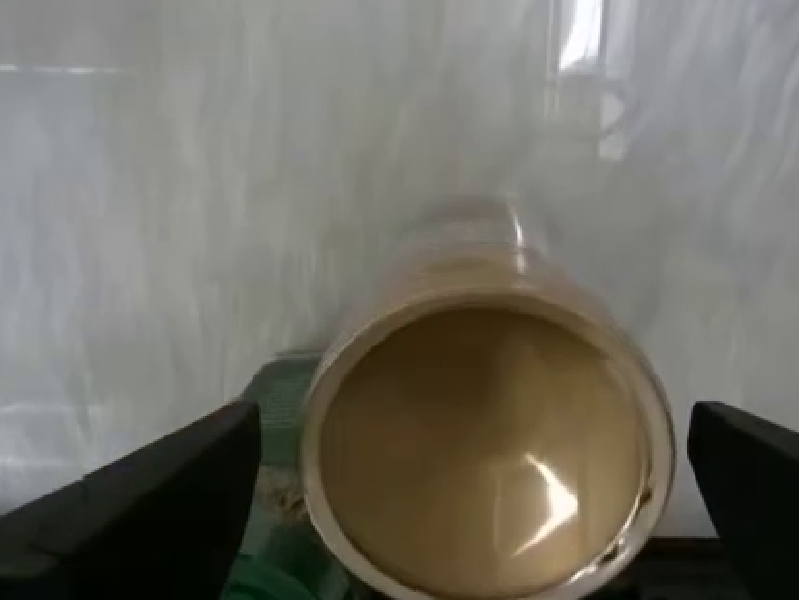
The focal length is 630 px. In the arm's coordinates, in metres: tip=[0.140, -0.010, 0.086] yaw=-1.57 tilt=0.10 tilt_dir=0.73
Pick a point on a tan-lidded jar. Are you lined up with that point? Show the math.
Tan-lidded jar: at (478, 446)
Spot straight below the gripper: (479, 426)
Gap right in the picture ≈ 0.000 m
Gap up in the picture ≈ 0.000 m
Picture right, in the arm's axes = (cos(yaw), sin(yaw)) = (cos(-1.57), sin(-1.57)) = (0.001, -1.000)
Picture up, in the arm's axes = (-sin(yaw), cos(yaw)) = (1.000, 0.001)
Move = gap right * picture right + gap up * picture up = 0.000 * (0.001, -1.000) + 0.000 * (1.000, 0.001) = (0.000, 0.000) m
Goal = tip + move = (0.140, -0.010) + (0.000, 0.000) = (0.140, -0.010) m
Length of the move = sqrt(0.000^2 + 0.000^2) = 0.000 m
Lined up (within 0.02 m)? 0.000 < 0.02, so yes
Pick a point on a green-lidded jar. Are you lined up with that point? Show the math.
Green-lidded jar: at (267, 583)
Spot straight below the gripper: (479, 426)
Gap right in the picture ≈ -0.037 m
Gap up in the picture ≈ -0.029 m
Picture right, in the arm's axes = (cos(yaw), sin(yaw)) = (cos(-1.57), sin(-1.57)) = (0.001, -1.000)
Picture up, in the arm's axes = (-sin(yaw), cos(yaw)) = (1.000, 0.001)
Move = gap right * picture right + gap up * picture up = -0.037 * (0.001, -1.000) + (-0.029) * (1.000, 0.001) = (-0.029, 0.037) m
Goal = tip + move = (0.140, -0.010) + (-0.029, 0.037) = (0.111, 0.027) m
Length of the move = sqrt((-0.029)^2 + 0.037^2) = 0.047 m
Lined up (within 0.02 m)? 0.047 >= 0.02, so no
